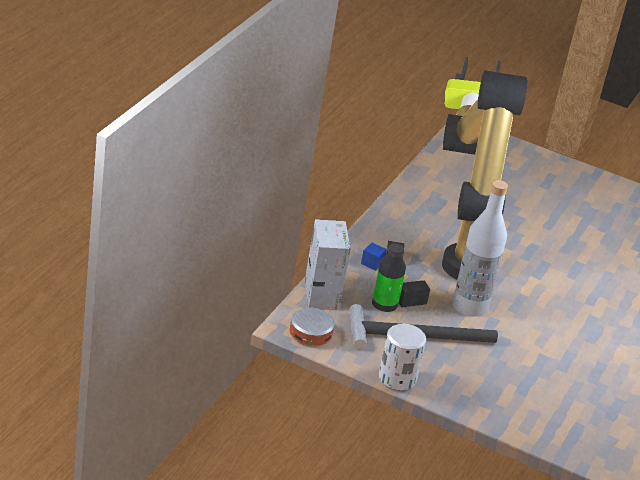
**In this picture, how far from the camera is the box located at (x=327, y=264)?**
It's about 10.3ft away.

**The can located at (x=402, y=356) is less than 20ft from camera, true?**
yes

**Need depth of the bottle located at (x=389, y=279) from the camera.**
Somewhere near 10.4ft.

